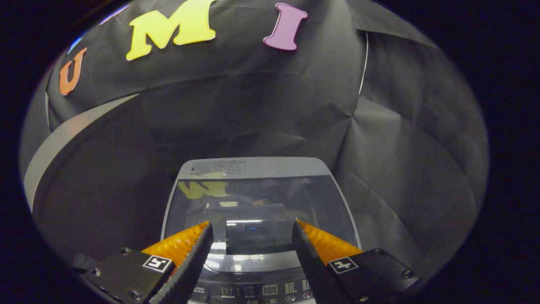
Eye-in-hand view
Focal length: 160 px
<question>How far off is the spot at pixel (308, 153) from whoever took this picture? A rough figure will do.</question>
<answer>It's about 624 mm away.</answer>
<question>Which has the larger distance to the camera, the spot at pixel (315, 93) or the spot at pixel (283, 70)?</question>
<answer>The spot at pixel (315, 93) is further.</answer>
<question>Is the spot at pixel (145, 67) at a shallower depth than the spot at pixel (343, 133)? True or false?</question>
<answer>true</answer>
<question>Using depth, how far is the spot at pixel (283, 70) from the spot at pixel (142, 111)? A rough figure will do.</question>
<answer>Approximately 465 mm.</answer>
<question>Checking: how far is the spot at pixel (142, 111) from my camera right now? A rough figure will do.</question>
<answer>Roughly 366 mm.</answer>
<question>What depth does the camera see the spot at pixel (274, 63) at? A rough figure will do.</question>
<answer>Roughly 400 mm from the viewpoint.</answer>
